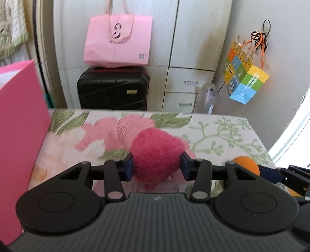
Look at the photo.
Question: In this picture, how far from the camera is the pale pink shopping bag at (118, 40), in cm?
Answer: 58.6 centimetres.

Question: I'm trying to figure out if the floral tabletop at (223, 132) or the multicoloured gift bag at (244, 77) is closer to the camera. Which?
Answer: The floral tabletop.

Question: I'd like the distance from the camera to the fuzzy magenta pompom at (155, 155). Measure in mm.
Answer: 130 millimetres.

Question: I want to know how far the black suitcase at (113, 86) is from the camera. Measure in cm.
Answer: 63.0 centimetres.

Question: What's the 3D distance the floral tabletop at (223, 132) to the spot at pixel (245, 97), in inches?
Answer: 17.4 inches.

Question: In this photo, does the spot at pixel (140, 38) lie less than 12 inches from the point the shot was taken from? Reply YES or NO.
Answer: NO.

